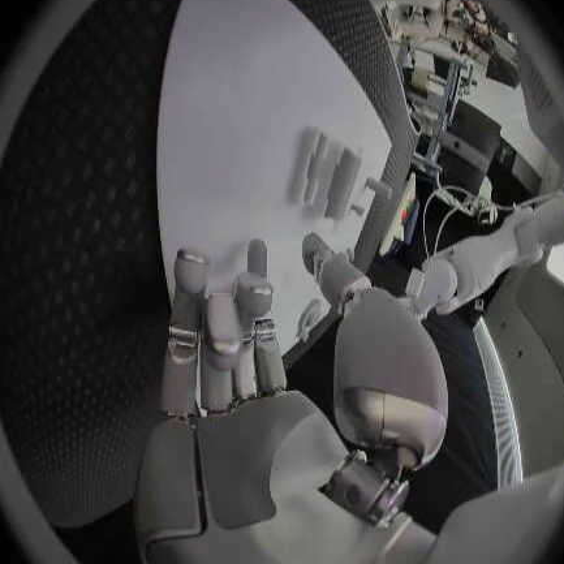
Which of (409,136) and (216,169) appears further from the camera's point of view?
(409,136)

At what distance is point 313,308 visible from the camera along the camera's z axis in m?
0.324

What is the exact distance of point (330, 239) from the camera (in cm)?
25.8

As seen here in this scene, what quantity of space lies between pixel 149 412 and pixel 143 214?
17.2 cm

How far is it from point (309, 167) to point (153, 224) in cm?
12.9

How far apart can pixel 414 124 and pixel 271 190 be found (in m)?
0.579

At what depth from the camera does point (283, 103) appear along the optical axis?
10.1 cm

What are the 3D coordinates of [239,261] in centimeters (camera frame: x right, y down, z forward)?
(-3.7, -1.4, 14.7)

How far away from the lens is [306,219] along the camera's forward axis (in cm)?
19.0

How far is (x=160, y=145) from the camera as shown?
66 millimetres

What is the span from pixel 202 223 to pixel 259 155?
0.181 feet

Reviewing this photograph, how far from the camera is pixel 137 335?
0.104 metres

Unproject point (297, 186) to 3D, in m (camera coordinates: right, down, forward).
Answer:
(0.014, -0.072, 0.155)

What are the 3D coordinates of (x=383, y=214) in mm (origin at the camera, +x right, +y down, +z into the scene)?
(313, -172, 472)

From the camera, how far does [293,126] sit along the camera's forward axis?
0.386 ft

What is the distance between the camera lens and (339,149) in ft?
0.557

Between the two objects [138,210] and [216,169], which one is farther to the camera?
[216,169]

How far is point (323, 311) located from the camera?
1.440 feet

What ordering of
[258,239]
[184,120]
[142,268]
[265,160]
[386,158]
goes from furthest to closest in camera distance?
[386,158] → [258,239] → [265,160] → [142,268] → [184,120]

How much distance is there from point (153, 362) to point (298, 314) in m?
0.238

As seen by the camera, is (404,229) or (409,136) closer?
(409,136)

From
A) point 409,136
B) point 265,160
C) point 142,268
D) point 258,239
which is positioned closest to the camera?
point 142,268

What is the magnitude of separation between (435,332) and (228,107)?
2428 millimetres
